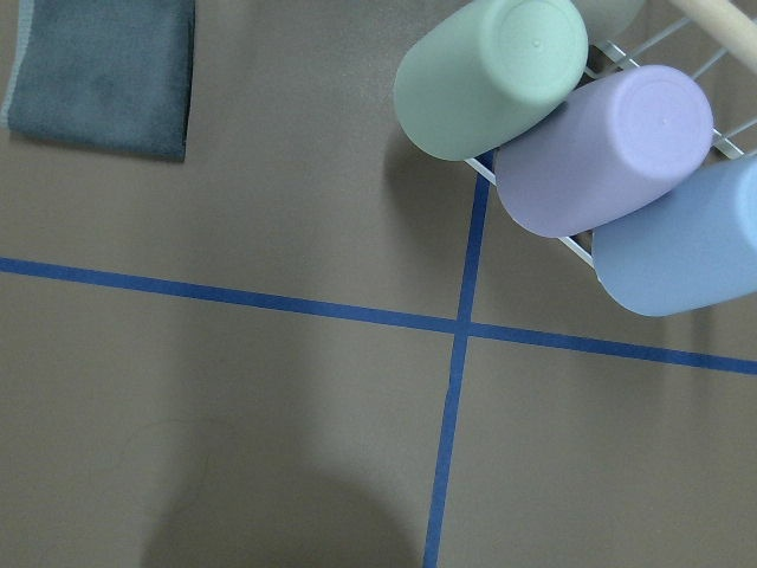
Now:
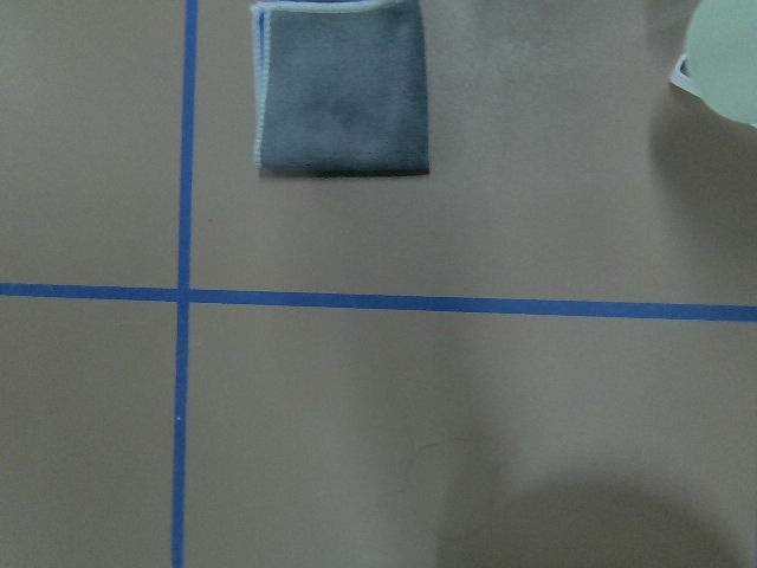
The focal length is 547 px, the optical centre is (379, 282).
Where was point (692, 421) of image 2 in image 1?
[390, 418]
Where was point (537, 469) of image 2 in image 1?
[250, 454]
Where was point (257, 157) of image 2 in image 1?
[4, 119]
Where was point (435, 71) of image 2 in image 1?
[200, 66]
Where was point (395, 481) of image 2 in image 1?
[111, 460]
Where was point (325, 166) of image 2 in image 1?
[77, 138]
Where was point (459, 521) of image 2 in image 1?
[169, 502]
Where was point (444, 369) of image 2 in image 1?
[173, 353]
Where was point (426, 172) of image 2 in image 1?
[180, 159]
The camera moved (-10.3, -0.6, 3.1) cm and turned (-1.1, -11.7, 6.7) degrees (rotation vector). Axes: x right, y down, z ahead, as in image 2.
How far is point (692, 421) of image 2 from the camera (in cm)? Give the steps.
Match in image 1: (390, 418)
Lens distortion: small
Corrected for the turn = (390, 418) rotated by (1.1, 11.7, -6.7) degrees = (519, 402)
Shift in x = 519 - 692 = -173 px
Pixels from centre = 519 - 379 = 140 px
Depth = (focal length * move right - pixels from centre * move ahead) / shift = (547 * (-10.3) - 140 * 3.1) / (-173) = (-5634.1 - 434) / (-173) = -6068.1 / (-173) = 35.1 cm
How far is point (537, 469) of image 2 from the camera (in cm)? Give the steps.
Match in image 1: (250, 454)
Lens distortion: small
Corrected for the turn = (250, 454) rotated by (1.1, 11.7, -6.7) degrees = (384, 446)
Shift in x = 384 - 537 = -153 px
Pixels from centre = 384 - 379 = 5 px
Depth = (focal length * move right - pixels from centre * move ahead) / shift = (547 * (-10.3) - 5 * 3.1) / (-153) = (-5634.1 - 15.5) / (-153) = -5649.6 / (-153) = 36.9 cm
